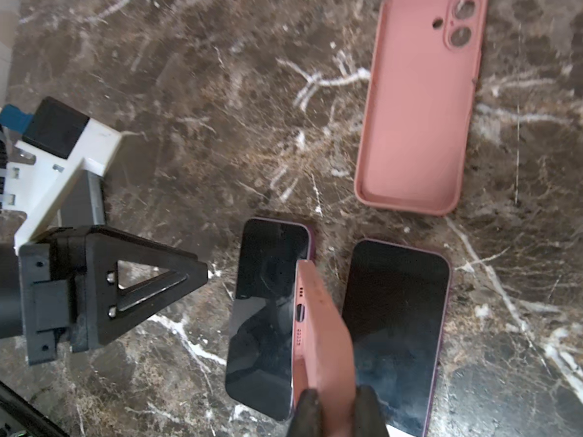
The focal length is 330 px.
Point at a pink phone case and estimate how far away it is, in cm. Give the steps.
Location: (425, 71)
Opposite edges: (370, 82), (473, 97)
Span in the image = sqrt((473 - 370)^2 + (97 - 82)^2) = 104 px
Physical span ≈ 7.5 cm
Distance from the camera = focal length * physical span / span in the image = 330 * 7.5 / 104 = 23.8 cm
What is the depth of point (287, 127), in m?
0.284
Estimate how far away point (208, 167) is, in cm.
32.2
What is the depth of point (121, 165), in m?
0.382
